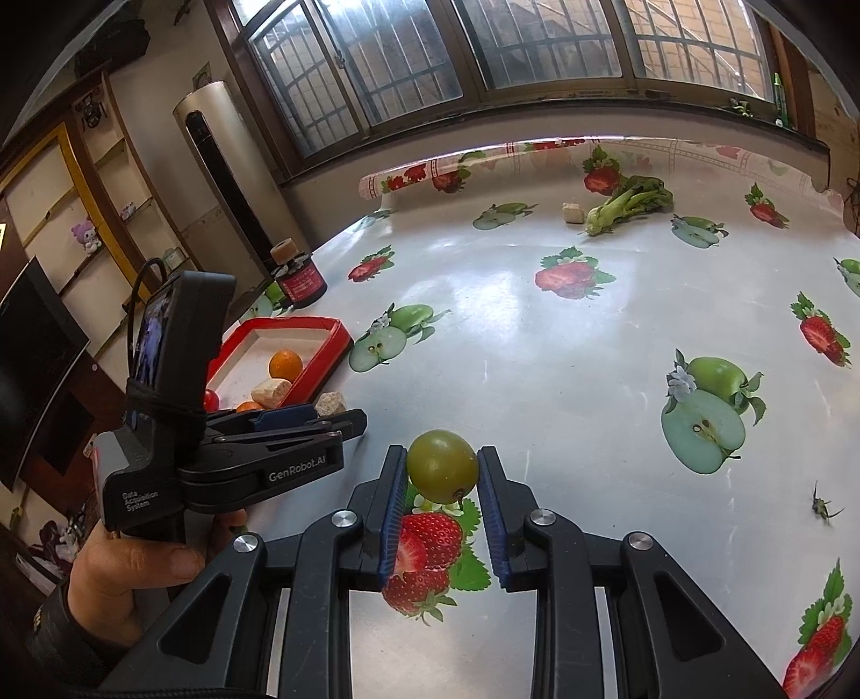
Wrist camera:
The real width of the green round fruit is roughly three centimetres.
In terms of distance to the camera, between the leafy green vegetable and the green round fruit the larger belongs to the leafy green vegetable.
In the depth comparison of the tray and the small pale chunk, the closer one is the tray.
